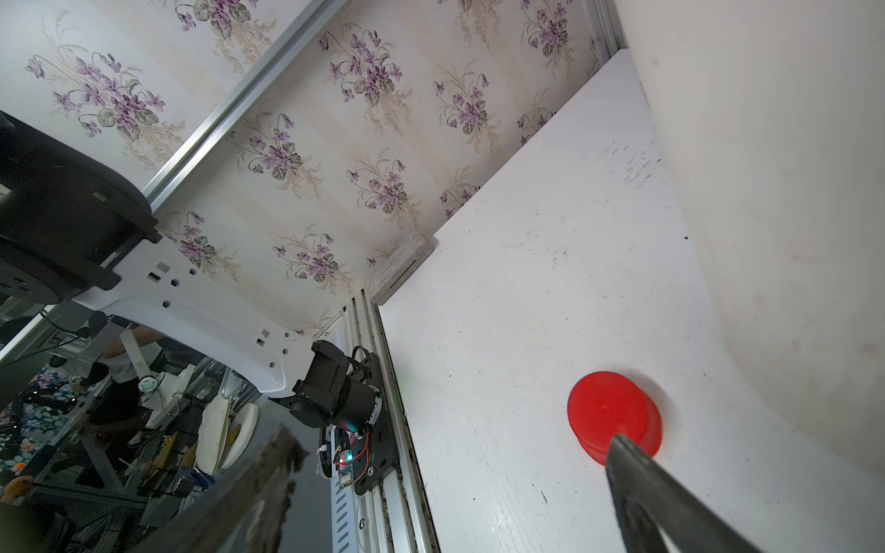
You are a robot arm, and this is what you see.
Q: Suppose you drive the end effector forward by 3.4in. Would you still come up short of the red lid? (yes/no)
A: Yes
Q: Which way is the red lid, left or right of the gripper jaws?
A: Looks like right.
